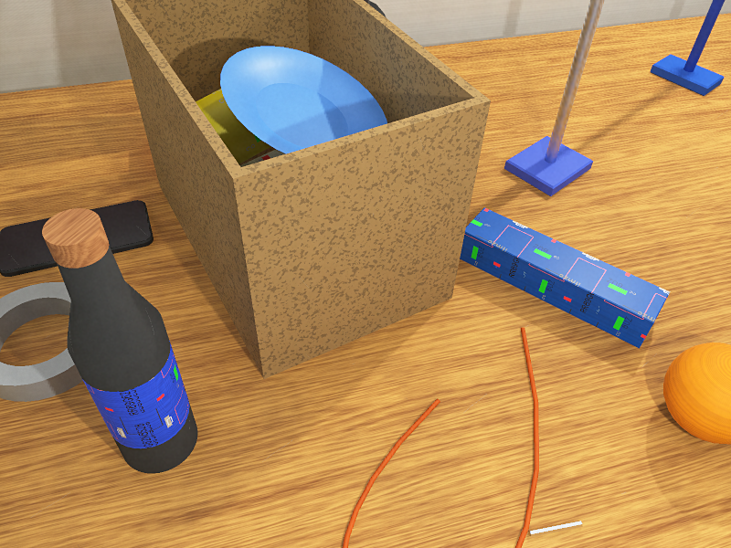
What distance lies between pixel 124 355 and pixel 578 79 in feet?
1.77

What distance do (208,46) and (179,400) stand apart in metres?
0.37

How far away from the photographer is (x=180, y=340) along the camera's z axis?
578mm

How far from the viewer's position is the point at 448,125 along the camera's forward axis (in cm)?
45.8

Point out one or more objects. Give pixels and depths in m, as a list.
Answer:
- plate [296, 98]: 0.540 m
- bottle [121, 348]: 0.385 m
- box [563, 277]: 0.593 m

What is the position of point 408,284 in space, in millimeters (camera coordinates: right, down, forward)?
(39, 9, 569)

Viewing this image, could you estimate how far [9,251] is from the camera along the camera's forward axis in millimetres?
638

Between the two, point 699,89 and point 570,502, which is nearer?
point 570,502

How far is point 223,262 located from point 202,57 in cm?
24.4

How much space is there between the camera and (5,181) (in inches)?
28.58

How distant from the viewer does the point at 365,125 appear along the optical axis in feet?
1.78

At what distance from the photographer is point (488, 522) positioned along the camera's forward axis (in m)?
0.47

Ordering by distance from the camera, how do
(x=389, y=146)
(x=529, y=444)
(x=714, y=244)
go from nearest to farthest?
1. (x=389, y=146)
2. (x=529, y=444)
3. (x=714, y=244)

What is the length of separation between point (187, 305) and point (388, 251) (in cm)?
21.4

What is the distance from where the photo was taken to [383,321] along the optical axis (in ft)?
1.93

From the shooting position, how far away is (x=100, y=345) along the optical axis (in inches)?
14.99

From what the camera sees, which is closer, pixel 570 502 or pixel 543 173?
pixel 570 502

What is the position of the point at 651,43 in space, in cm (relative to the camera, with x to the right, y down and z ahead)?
(45.7, -36.8, 100.9)
